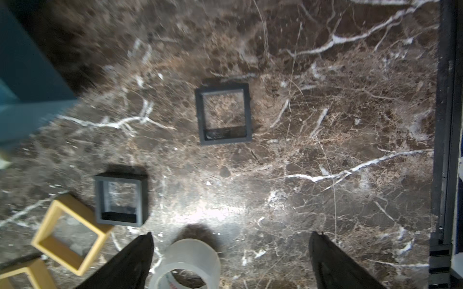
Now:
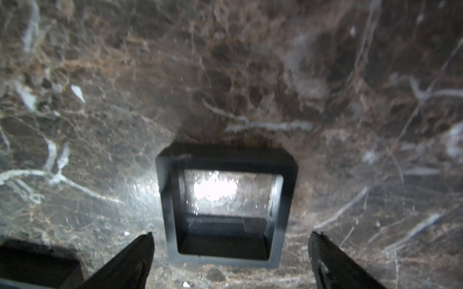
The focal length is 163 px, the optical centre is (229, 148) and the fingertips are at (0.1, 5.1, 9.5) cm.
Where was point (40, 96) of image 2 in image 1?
[145, 80]
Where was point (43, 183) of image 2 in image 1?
[138, 123]
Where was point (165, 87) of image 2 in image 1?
[195, 68]
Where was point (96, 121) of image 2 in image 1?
[166, 87]
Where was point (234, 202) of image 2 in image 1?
[228, 118]
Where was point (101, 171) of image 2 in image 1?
[166, 112]
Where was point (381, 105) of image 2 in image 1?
[279, 61]
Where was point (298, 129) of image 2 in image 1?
[250, 77]
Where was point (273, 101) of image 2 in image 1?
[237, 67]
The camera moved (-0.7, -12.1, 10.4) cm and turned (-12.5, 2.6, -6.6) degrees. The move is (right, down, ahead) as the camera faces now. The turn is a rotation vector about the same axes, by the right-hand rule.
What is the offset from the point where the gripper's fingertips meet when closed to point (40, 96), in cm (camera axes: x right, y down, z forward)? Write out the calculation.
In image 1: (145, 80)
Lens distortion: small
Without the rotation = (145, 80) rotated by (12.5, -2.6, 6.6) degrees = (135, 19)
Disparity in x = 135 − 40 = 95 px
Pixels from centre = 135 − 229 = -94 px
Depth = (focal length × move right − pixels from centre × move ahead) / disparity = (163 × (-0.7) − (-94) × 10.4) / 95 = (-114.1 − (-977.6)) / 95 = 863.5 / 95 = 9.1 cm
Right of the camera ≈ -10.6 cm
Down from the camera ≈ -2.7 cm
Offset = (right, down, depth) − fingertips = (-10.6, -2.7, 9.1) − (0.1, 5.1, 9.5) = (-10.7, -7.8, -0.4) cm
If I closed now, would that point be between the fingertips? no
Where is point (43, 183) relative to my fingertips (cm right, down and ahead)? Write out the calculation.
In image 1: (138, 123)
Lens distortion: small
Without the rotation = (138, 123) rotated by (12.5, -2.6, 6.6) degrees = (127, 71)
Disparity in y = 71 − 183 = -112 px
Pixels from centre = 71 − 148 = -77 px
Depth = (focal length × move down − pixels from centre × move ahead) / disparity = (163 × (-12.1) − (-77) × 10.4) / (-112) = (-1972.3 − (-800.8)) / (-112) = -1171.5 / (-112) = 10.5 cm
Right of the camera = (x − centre x) × depth / focal length = (43 − 229) × 10.5 / 163 = -12.0 cm
Down from the camera = (y − centre y) × depth / focal length = (183 − 148) × 10.5 / 163 = 2.3 cm
Offset = (right, down, depth) − fingertips = (-12.0, 2.3, 10.5) − (0.1, 5.1, 9.5) = (-12.1, -2.8, 1.0) cm
If I closed now, would that point be between the fingertips? no
